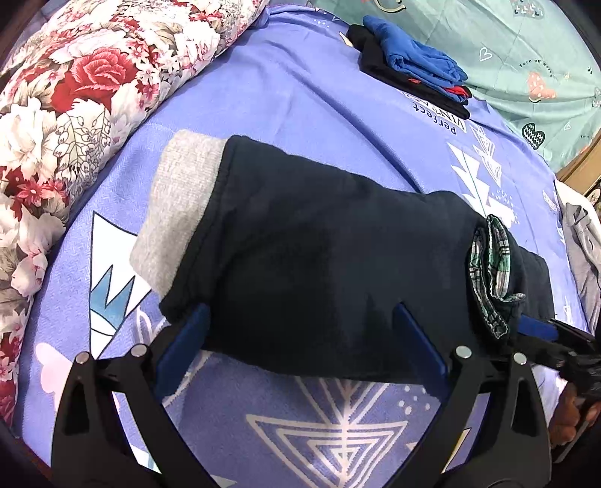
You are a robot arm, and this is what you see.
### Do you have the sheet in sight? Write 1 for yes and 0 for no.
1

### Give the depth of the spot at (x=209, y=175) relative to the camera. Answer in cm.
11.7 centimetres.

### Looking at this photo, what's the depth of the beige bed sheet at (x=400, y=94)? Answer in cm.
Not visible.

